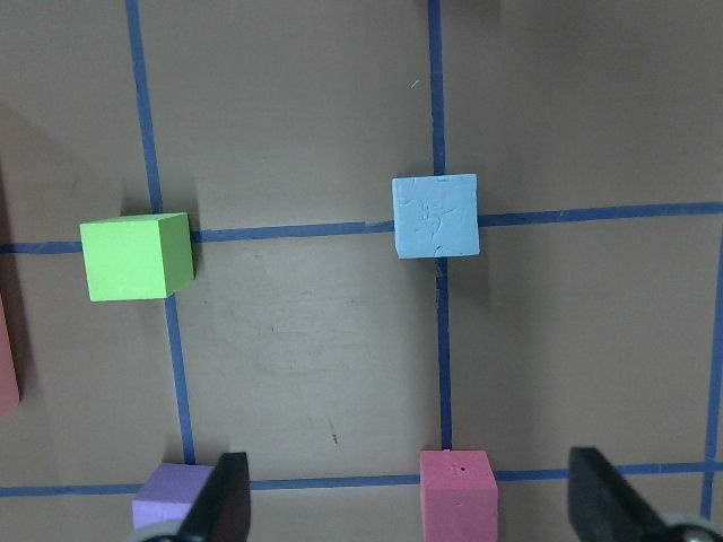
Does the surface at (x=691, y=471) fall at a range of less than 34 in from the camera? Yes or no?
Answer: Yes
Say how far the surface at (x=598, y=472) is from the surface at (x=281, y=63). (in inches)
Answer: 15.4 in
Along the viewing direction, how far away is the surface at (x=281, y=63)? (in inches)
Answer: 16.7 in
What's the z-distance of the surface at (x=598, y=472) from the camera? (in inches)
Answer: 4.8 in
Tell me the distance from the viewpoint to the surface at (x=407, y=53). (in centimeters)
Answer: 42.1 cm
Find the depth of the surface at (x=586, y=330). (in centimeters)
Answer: 46.0 cm
